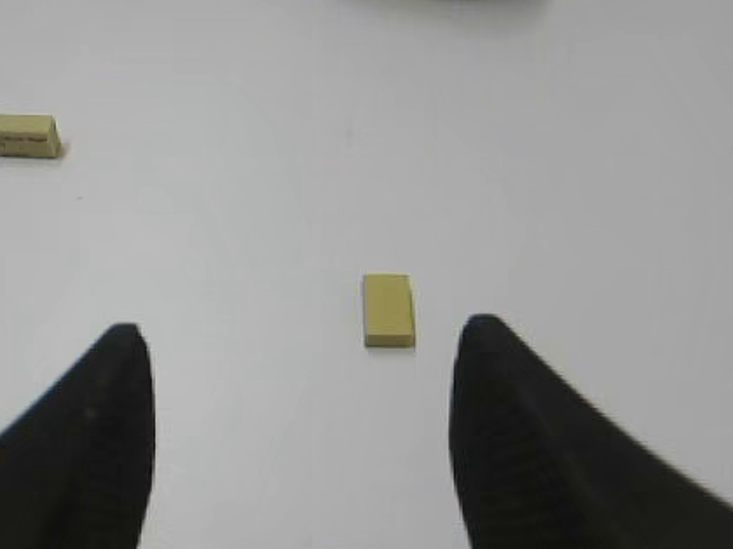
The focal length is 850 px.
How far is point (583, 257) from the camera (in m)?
0.407
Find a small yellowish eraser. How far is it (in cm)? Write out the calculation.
Location: (388, 300)
Opposite edges: (389, 274), (389, 347)
Span in pixels = 347 - 274 = 73 px
True span ≈ 3.3 cm
Depth = focal length · true span / span in pixels = 850 · 3.3 / 73 = 38.4 cm
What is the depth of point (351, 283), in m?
0.395
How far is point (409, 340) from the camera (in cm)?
37.1
